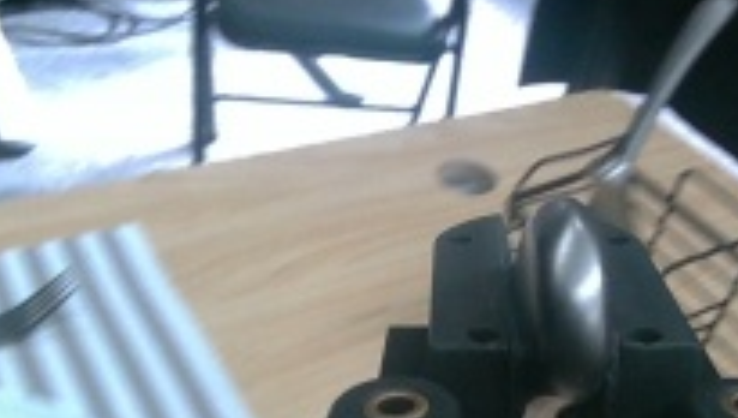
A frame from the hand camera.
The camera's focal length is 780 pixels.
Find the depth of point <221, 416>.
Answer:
41.9 centimetres
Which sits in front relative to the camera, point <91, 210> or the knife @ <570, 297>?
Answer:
the knife @ <570, 297>
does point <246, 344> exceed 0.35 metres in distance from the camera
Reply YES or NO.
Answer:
YES
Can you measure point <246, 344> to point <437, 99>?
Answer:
121.4 centimetres
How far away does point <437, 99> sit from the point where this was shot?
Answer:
161.8 centimetres
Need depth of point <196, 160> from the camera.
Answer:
134.0 centimetres
